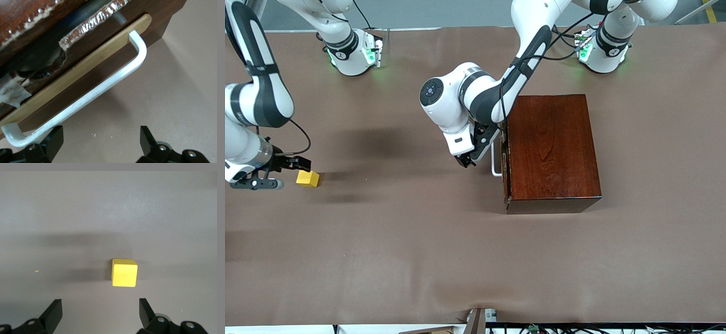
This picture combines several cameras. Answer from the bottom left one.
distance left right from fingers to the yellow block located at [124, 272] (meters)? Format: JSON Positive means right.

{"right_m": 0.042}

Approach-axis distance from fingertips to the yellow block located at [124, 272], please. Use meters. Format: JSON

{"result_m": 0.106}

